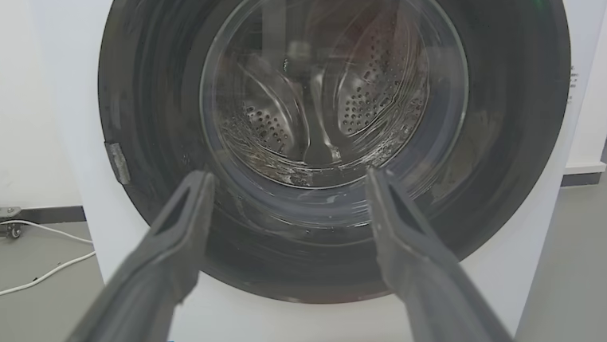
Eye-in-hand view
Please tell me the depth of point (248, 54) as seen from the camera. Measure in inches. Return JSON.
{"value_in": 17.1}

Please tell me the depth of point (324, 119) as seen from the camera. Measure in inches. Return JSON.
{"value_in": 19.6}

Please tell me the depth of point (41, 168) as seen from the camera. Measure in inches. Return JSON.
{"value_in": 42.0}

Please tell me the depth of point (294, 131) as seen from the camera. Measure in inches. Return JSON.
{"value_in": 19.7}

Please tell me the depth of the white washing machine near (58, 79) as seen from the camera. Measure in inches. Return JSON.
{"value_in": 15.6}

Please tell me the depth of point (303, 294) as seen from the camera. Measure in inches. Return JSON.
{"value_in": 20.1}

